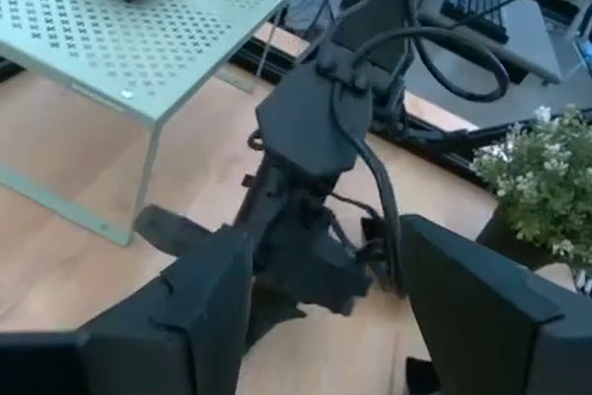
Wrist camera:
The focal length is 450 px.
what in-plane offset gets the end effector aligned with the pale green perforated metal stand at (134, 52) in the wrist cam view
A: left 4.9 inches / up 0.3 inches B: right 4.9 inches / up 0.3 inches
A

